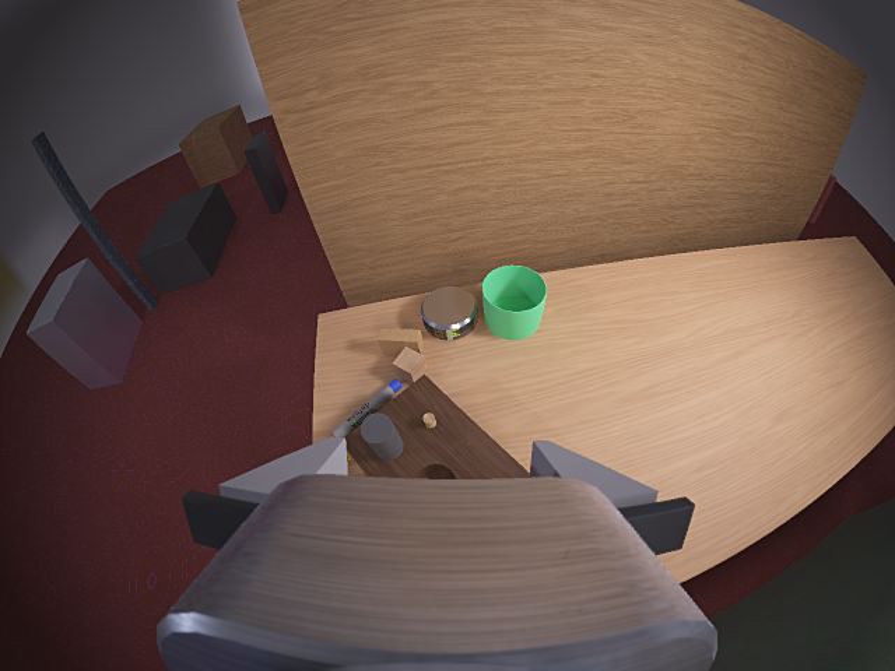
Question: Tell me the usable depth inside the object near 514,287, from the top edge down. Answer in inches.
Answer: 2.5

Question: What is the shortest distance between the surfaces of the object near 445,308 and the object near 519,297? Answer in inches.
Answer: 0.4

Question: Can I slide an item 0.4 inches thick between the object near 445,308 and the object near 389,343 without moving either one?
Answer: yes

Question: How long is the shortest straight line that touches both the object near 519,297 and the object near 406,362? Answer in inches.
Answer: 4.3

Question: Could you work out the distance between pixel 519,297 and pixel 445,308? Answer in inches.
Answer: 5.0

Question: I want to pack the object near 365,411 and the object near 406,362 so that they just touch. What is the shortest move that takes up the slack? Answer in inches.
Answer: 0.4

